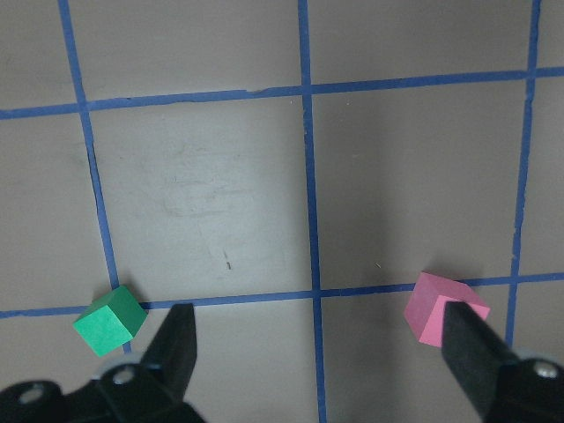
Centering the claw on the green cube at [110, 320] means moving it 21.0 cm left and 13.7 cm down.
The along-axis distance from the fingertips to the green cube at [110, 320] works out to 25.9 cm.
